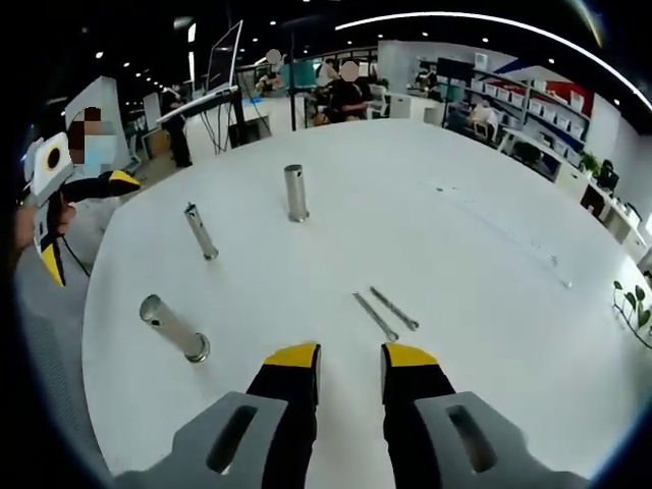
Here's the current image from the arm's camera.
The additional distance from the camera to the point at column 484, row 282, beyond the point at column 445, row 361, is 5.1 cm.
Judging by eye, the point at column 496, row 100 is 290.2 cm from the camera.
Between the point at column 460, row 156 and the point at column 202, row 191, the one lying at greater depth is the point at column 460, row 156.
The point at column 387, row 116 sits 299.5 cm from the camera.
Looking through the camera, the point at column 204, row 129 is about 142.4 cm away.
The vector from the point at column 387, row 116 to the point at column 496, row 100 has a length of 285.1 cm.
The distance separating the point at column 202, row 191 and the point at column 445, row 361 is roughly 42.5 cm.
